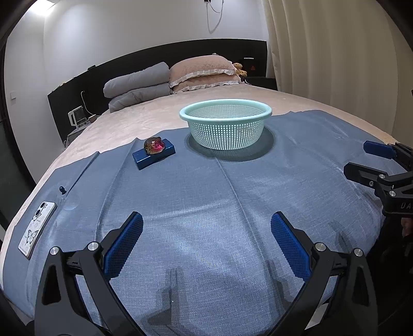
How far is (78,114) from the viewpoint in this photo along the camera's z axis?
1240mm

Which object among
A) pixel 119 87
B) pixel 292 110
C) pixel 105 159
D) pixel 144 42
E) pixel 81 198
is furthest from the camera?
pixel 144 42

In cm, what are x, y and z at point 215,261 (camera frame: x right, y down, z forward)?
(0.9, 9.9, 14.8)

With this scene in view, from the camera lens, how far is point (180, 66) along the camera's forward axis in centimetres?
129.5

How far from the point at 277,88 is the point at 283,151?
5.490 feet

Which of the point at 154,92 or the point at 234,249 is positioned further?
the point at 154,92

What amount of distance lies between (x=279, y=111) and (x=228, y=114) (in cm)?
22.2

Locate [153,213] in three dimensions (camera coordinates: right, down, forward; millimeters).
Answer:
(-75, 63, 210)

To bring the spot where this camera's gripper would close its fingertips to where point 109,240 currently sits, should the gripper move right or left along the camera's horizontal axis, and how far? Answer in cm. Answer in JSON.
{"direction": "left", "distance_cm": 5.4}

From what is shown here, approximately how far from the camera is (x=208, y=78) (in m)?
1.341

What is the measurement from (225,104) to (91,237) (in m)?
0.439

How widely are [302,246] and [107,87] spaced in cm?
157.8

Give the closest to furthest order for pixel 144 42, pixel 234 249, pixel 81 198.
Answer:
pixel 234 249 → pixel 81 198 → pixel 144 42

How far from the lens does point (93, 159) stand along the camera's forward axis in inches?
15.44

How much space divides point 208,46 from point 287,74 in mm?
936

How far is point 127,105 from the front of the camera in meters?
1.202

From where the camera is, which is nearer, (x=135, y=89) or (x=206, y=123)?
(x=206, y=123)

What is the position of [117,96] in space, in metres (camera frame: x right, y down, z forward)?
(-0.811, -0.656, 1.180)

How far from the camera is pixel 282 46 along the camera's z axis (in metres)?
1.159

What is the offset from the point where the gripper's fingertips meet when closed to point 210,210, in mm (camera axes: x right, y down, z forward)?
(7, 20, 74)

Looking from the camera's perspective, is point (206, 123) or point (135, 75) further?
point (135, 75)

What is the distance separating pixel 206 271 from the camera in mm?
140

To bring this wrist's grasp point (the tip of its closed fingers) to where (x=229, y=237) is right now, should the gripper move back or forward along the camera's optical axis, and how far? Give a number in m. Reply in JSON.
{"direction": "forward", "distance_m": 0.039}

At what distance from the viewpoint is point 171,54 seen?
1.398m

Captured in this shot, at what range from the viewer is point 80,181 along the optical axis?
12.07 inches

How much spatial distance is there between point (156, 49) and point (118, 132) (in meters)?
1.387

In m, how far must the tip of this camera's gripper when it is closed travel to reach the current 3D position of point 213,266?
0.069
